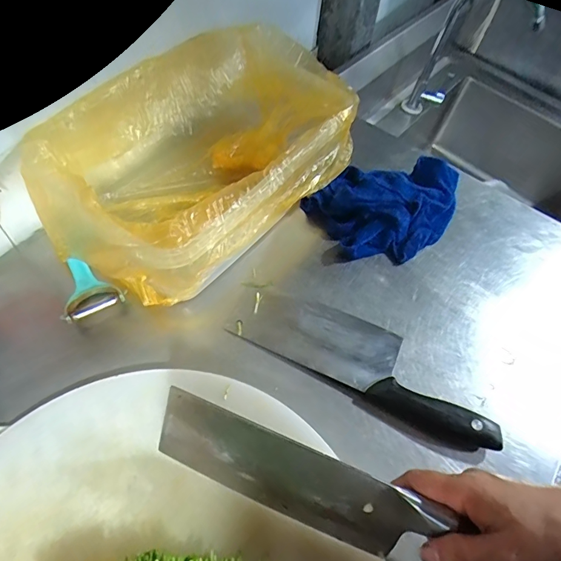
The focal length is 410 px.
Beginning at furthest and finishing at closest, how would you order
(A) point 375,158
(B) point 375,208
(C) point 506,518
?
(A) point 375,158 > (B) point 375,208 > (C) point 506,518

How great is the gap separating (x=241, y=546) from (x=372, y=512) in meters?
0.11

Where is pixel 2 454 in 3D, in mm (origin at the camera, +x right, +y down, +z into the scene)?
(-237, 148, 353)

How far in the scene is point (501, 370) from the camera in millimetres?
459

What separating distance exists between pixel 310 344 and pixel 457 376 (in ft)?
0.53

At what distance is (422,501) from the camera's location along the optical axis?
0.29 metres

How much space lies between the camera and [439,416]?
1.303ft

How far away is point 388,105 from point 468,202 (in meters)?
0.44

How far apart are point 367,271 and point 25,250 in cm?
42.0

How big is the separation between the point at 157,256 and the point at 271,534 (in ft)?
0.82

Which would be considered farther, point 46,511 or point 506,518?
point 46,511

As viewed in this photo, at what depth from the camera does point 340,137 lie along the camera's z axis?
496mm

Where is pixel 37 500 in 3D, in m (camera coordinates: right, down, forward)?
(-0.195, 0.176, 0.333)

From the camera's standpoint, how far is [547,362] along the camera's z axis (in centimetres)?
49.6

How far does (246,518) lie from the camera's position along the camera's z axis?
33.6 centimetres

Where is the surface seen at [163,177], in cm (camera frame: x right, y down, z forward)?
(-15.4, -13.6, 54.8)

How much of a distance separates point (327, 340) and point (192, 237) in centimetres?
18.2

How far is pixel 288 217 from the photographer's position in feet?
1.80

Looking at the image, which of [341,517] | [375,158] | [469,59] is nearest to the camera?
[341,517]

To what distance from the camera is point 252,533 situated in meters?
0.33

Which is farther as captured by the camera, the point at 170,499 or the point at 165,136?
the point at 165,136

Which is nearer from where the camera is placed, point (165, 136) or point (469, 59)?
point (165, 136)

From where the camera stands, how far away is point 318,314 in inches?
18.30
